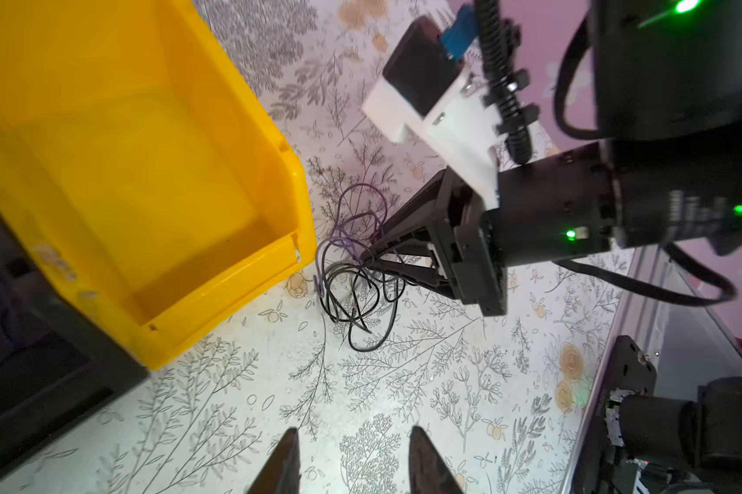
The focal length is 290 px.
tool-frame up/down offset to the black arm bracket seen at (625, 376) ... 0.170 m down
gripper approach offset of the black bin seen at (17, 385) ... 0.053 m
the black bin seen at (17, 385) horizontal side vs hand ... Left
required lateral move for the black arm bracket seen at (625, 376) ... Right
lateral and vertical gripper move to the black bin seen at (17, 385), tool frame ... 0.185 m left and 0.035 m down
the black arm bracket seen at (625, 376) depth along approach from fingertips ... 0.192 m
